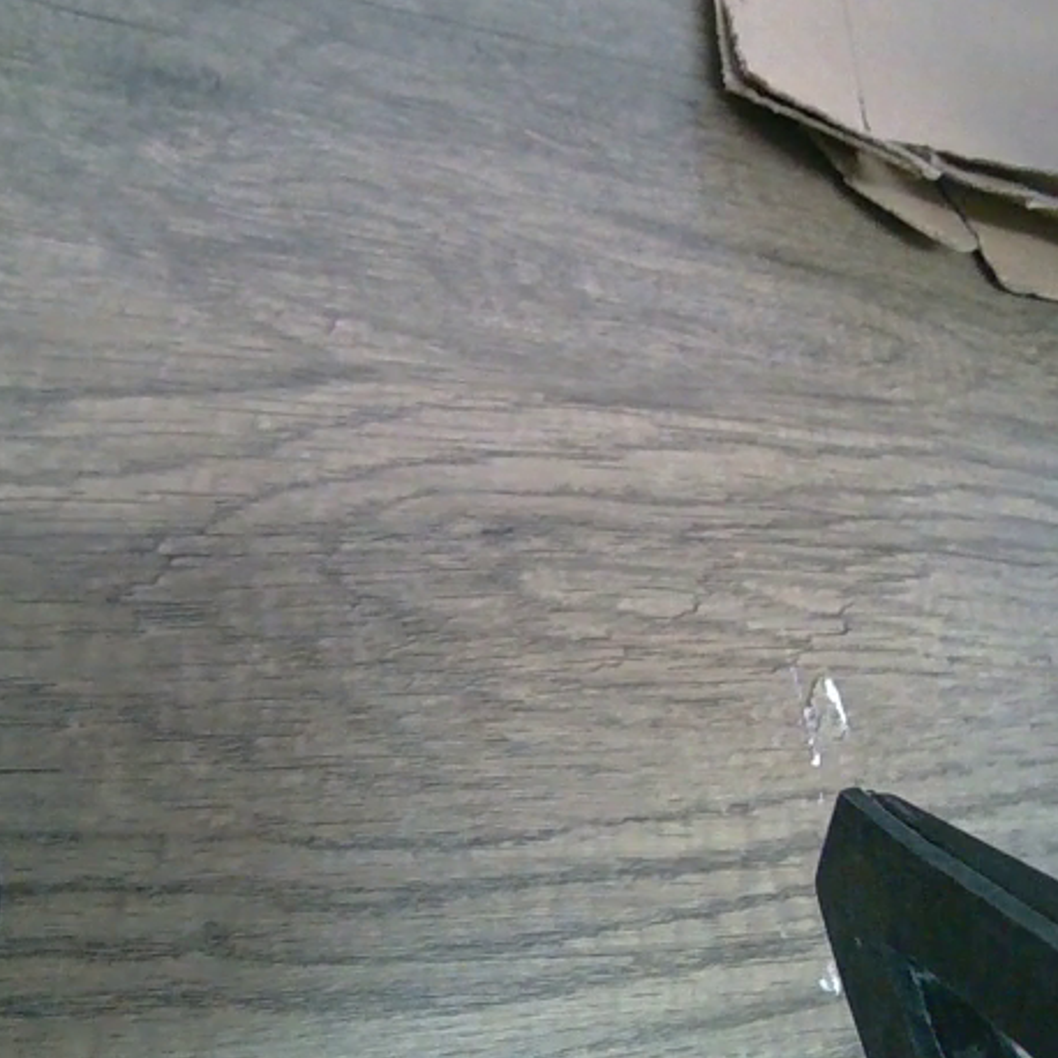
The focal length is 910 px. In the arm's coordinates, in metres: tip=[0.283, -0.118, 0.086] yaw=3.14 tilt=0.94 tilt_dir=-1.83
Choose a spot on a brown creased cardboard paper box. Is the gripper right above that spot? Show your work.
Brown creased cardboard paper box: pixel (959, 86)
Spot straight below the gripper: (268, 904)
Offset right in the picture ≈ 0.259 m
Offset up in the picture ≈ 0.301 m
Picture right, in the arm's axes = (cos(yaw), sin(yaw)) = (cos(3.14), sin(3.14)) = (-1.000, 0.002)
Picture up, in the arm's axes = (-sin(yaw), cos(yaw)) = (-0.002, -1.000)
Move = offset right × picture right + offset up × picture up = 0.259 × (-1.000, 0.002) + 0.301 × (-0.002, -1.000) = (-0.260, -0.300) m
Target = tip + move = (0.283, -0.118) + (-0.260, -0.300) = (0.023, -0.418) m
Length of the move = √((-0.260)² + (-0.300)²) = 0.397 m
Lined up (within 0.02 m)? 0.397 ≥ 0.02, so no
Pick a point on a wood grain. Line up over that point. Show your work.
Wood grain: pixel (292, 433)
Spot straight below the gripper: (268, 904)
Offset right in the picture ≈ 0.000 m
Offset up in the picture ≈ 0.097 m
Picture right, in the arm's axes = (cos(yaw), sin(yaw)) = (cos(3.14), sin(3.14)) = (-1.000, 0.002)
Picture up, in the arm's axes = (-sin(yaw), cos(yaw)) = (-0.002, -1.000)
Move = offset right × picture right + offset up × picture up = 0.000 × (-1.000, 0.002) + 0.097 × (-0.002, -1.000) = (0.000, -0.097) m
Target = tip + move = (0.283, -0.118) + (0.000, -0.097) = (0.283, -0.215) m
Length of the move = √(0.000² + (-0.097)²) = 0.097 m
Lined up before moving (within 0.02 m)? 0.097 ≥ 0.02, so no
